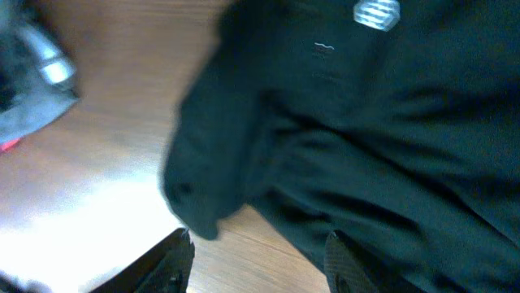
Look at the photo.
1. If this photo were rotated a quarter turn clockwise, which part would the tiny white logo at (376, 12) end up in, bottom or top?
Bottom.
2. Say the tiny white logo at (376, 12) is blown leftward. Does it drift toward the edge or the middle of the image?
The middle.
